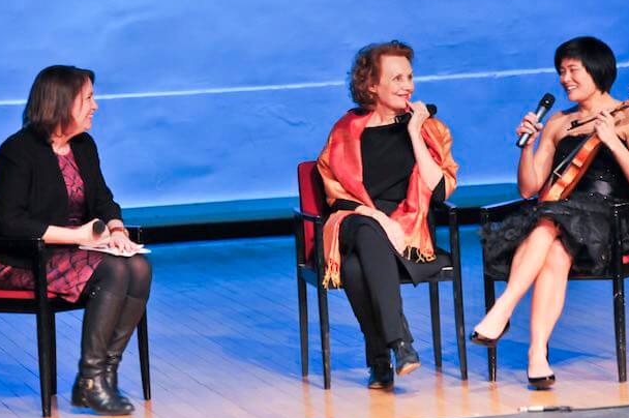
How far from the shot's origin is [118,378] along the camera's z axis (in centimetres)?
913

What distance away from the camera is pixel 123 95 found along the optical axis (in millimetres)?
15853

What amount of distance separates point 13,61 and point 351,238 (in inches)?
284

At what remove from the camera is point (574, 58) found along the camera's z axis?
340 inches

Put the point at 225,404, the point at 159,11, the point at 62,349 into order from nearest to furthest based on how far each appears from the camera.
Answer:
the point at 225,404 < the point at 62,349 < the point at 159,11

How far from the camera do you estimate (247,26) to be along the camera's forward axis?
16.0 m

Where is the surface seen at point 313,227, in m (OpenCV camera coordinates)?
(0.00, 0.06, 8.60)

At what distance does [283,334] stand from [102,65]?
18.2 feet

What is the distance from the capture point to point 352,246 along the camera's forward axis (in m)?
8.55

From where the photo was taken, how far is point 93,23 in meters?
15.5

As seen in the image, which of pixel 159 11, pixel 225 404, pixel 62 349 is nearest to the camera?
pixel 225 404

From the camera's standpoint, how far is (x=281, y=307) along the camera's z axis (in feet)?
38.1

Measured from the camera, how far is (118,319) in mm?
8302

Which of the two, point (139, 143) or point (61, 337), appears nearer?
point (61, 337)

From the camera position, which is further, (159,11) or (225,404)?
(159,11)

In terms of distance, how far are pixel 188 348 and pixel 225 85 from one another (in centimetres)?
620

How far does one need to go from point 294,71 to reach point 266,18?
467mm

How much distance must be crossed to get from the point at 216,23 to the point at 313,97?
3.03 ft

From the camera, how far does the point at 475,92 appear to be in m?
16.9

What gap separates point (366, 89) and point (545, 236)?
39.1 inches

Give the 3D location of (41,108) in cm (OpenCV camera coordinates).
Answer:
(-92, -34, 838)

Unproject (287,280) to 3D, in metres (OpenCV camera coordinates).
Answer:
(-0.14, 0.37, 12.99)

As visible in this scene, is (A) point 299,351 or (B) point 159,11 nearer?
(A) point 299,351
